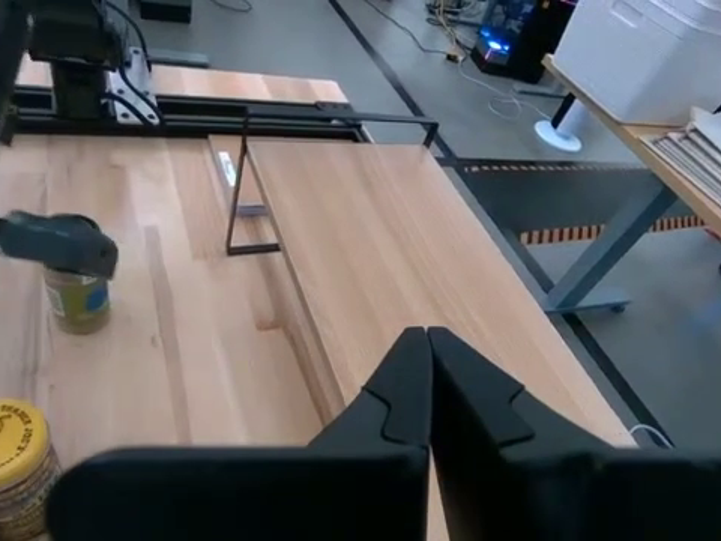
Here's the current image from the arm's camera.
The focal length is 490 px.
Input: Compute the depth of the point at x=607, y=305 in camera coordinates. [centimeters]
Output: The camera is 194.6 centimeters from the point at x=607, y=305.
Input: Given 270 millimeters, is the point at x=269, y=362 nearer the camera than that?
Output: no
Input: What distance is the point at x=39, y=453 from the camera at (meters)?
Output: Approximately 0.280 meters.
